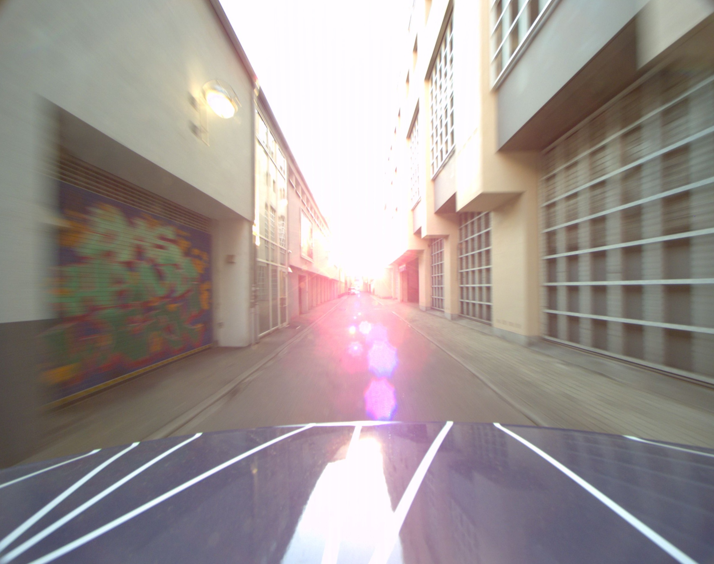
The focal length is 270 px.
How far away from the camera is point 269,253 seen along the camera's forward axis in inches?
358

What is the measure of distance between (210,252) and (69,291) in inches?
138

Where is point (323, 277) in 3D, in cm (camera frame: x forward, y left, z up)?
(2473, 301, 42)

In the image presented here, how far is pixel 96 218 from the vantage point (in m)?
4.06

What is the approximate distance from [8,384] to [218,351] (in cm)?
489

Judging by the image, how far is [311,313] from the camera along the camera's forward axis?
17324 mm

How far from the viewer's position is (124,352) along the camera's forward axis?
4.42 metres

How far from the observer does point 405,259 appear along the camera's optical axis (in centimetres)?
2051

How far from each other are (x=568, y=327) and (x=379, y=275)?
34.7 meters

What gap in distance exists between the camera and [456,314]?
36.9ft

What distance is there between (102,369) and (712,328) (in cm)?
817

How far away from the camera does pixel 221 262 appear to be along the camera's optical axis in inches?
279

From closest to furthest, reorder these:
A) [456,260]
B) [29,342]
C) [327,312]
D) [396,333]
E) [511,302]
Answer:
[29,342]
[511,302]
[396,333]
[456,260]
[327,312]

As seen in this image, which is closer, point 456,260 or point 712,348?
point 712,348

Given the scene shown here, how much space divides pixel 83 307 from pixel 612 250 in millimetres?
8191

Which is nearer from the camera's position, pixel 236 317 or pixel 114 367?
pixel 114 367

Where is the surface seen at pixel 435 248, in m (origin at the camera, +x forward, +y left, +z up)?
(15.01, -4.44, 1.85)

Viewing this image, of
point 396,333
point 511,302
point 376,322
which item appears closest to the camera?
point 511,302

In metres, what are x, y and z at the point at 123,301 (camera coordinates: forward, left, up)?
(4.43, 3.83, -0.33)

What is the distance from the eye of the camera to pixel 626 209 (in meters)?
4.28

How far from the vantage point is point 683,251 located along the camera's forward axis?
3458mm

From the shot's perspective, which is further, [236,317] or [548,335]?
[236,317]

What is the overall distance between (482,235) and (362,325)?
5.94 metres
